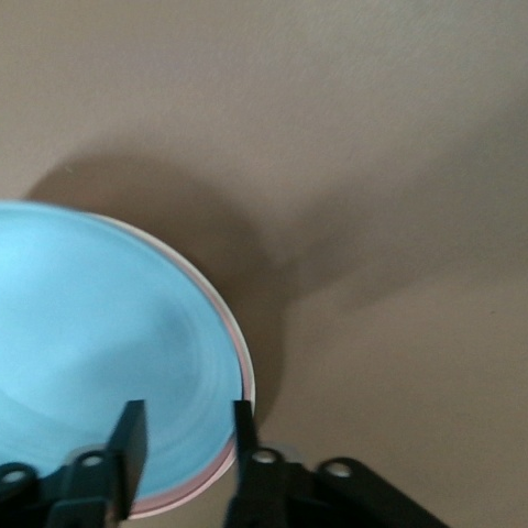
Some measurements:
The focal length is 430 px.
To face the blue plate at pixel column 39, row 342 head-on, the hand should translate 0.088 m left and 0.008 m up.
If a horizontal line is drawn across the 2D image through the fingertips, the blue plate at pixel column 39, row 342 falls above it.
